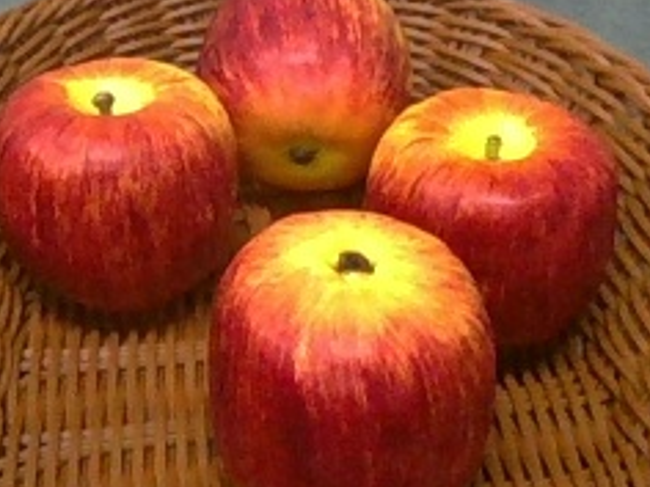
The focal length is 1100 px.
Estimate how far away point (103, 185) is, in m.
0.285
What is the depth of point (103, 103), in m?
0.306
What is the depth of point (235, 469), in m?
0.258
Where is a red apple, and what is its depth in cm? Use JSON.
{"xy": [502, 171], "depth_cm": 28.2}
